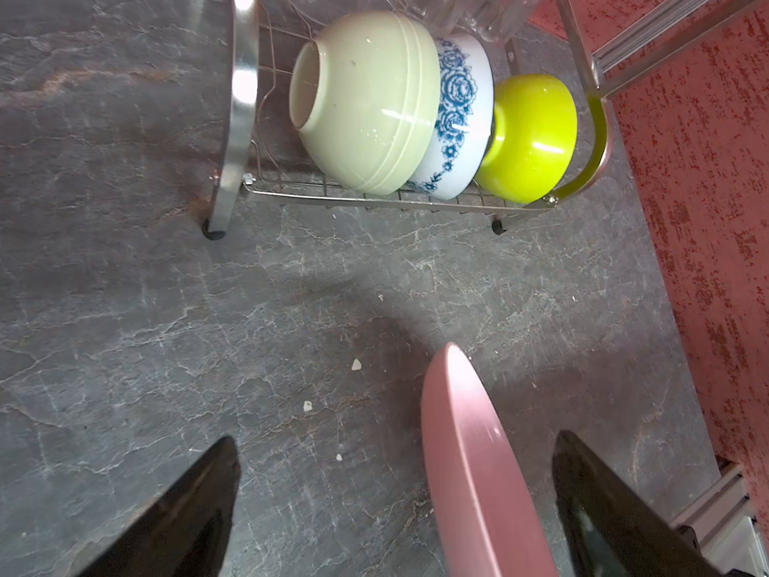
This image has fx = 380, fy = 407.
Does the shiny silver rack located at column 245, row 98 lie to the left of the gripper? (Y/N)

Y

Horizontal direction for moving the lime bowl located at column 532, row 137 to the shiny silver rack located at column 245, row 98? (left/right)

left

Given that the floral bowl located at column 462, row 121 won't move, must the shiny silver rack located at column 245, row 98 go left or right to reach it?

right

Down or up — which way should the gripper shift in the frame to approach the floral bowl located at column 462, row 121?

up

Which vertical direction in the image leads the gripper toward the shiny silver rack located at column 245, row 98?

up

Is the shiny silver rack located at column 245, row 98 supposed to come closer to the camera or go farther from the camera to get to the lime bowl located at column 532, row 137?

farther

